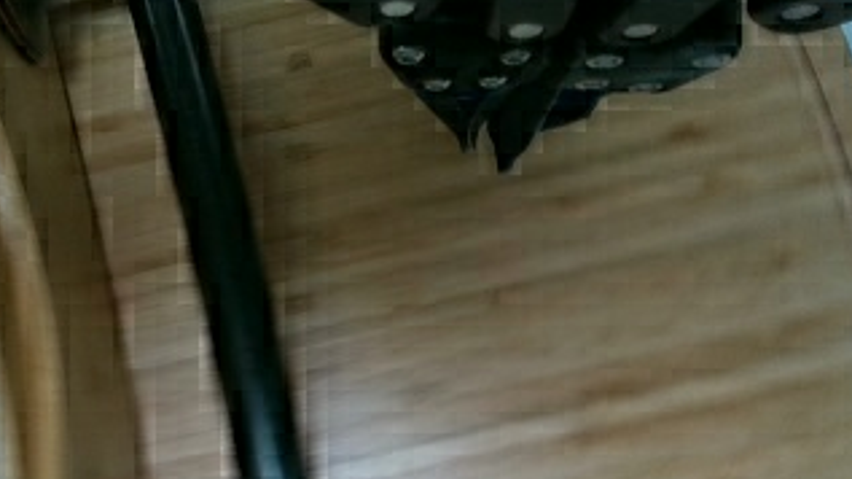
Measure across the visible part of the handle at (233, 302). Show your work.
Real span ≈ 2.0 cm
Edges: (204, 309), (270, 295)
Apparent span = √((270 − 204)² + (309 − 295)²) = 67 px
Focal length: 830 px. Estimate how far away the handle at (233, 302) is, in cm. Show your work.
Distance from the camera = focal length × real span / apparent span = 830 × 2.0 / 67 = 24.8 cm
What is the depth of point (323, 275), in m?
0.320
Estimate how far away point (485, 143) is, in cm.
32.7
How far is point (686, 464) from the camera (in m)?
0.305
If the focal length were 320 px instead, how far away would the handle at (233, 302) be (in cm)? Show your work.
Distance from the camera = focal length × real span / apparent span = 320 × 2.0 / 67 = 9.6 cm
